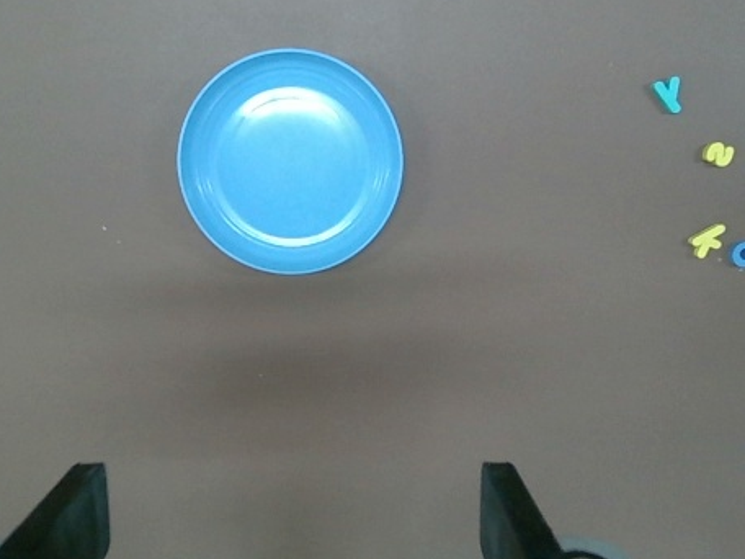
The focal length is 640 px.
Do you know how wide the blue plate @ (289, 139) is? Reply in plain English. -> I'd put it at 19.8 cm.
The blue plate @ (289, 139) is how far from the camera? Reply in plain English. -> 57.0 cm, roughly.
